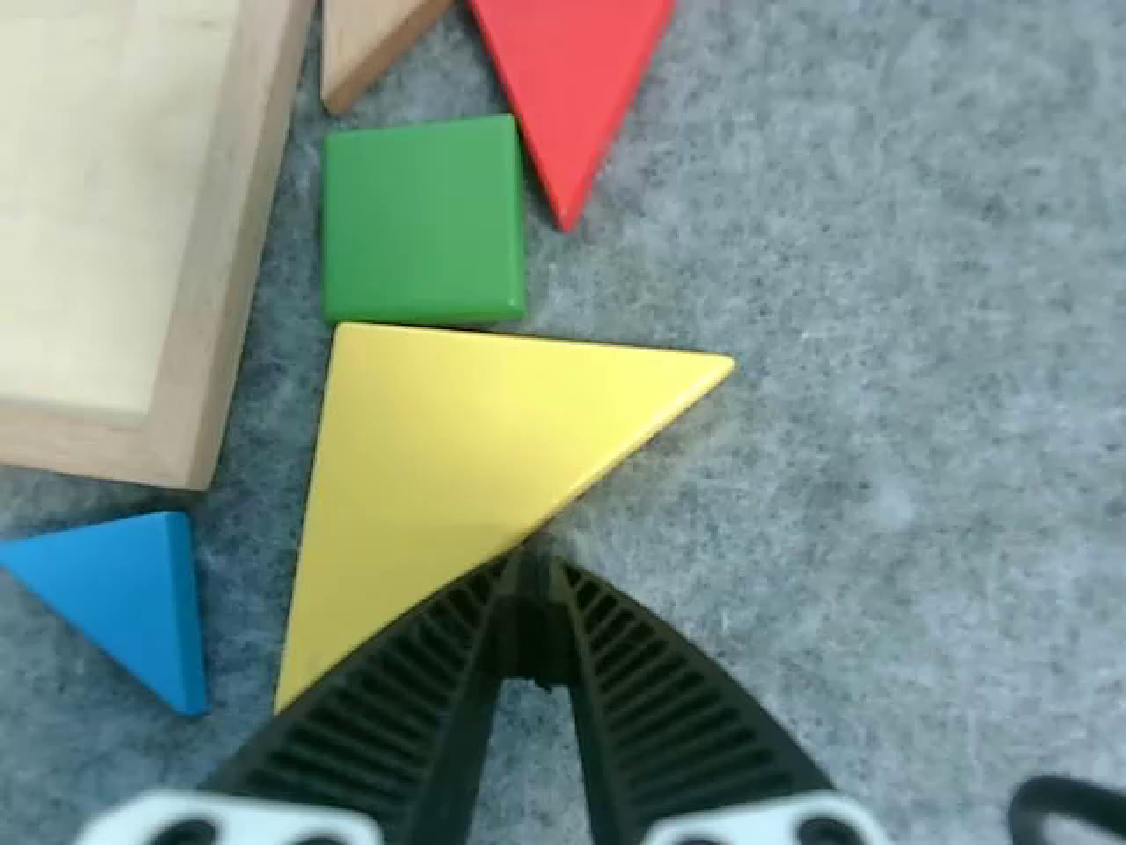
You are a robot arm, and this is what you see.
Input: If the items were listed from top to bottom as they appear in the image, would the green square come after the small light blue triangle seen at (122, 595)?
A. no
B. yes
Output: A.
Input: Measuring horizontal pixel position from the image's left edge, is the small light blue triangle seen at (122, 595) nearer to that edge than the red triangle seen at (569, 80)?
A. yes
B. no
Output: A.
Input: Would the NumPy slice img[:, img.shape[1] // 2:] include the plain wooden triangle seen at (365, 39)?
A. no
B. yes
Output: A.
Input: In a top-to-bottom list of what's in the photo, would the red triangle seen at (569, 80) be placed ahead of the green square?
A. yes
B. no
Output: A.
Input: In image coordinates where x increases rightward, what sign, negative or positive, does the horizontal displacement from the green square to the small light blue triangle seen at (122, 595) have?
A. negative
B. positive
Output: A.
